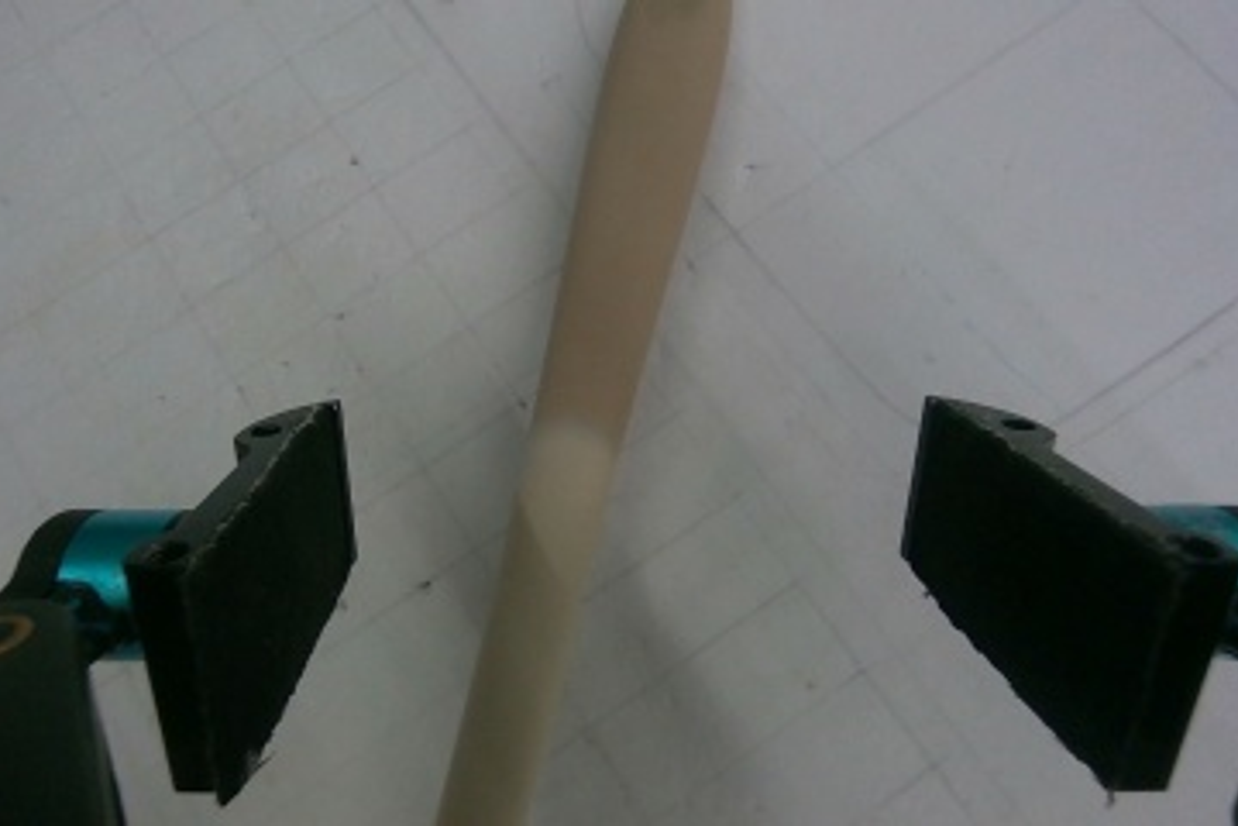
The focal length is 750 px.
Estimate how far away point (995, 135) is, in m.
0.15
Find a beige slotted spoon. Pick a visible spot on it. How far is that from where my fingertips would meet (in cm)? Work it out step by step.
Where the fingertips would meet: at (608, 469), depth ~ 11.2 cm
Beige slotted spoon: at (596, 414), depth ~ 14.1 cm
Forward = object depth - fingertip depth = 14.1 - 11.2 = 2.9 cm
Right of the fingertips ~ 0.0 cm
Down from the fingertips ~ -0.8 cm
Total distance = sqrt(forward**2 + right**2 + down**2) = sqrt(2.9**2 + 0.0**2 + (-0.8)**2) = 3.0 cm
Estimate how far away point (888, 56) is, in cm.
15.4
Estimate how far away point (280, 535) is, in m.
0.08
